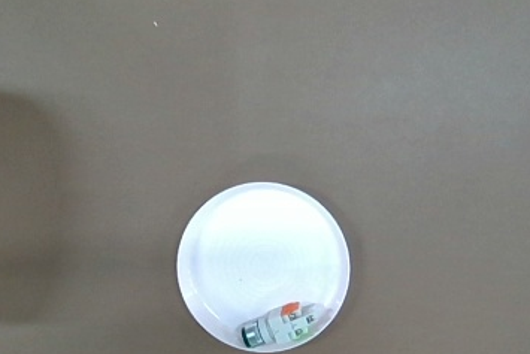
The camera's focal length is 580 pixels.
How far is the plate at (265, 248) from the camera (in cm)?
62.0
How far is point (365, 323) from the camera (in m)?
0.640
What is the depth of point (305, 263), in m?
0.625
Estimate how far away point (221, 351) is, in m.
0.647
